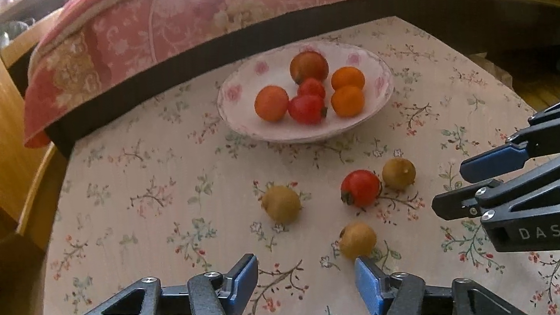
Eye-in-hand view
The red tomato near (x=360, y=188) wider than 1.8 centimeters? Reply YES or NO.

YES

The red tomato near (x=360, y=188) won't move. To reach it, does the white bowl near (x=376, y=104) go up or down in the image?

down

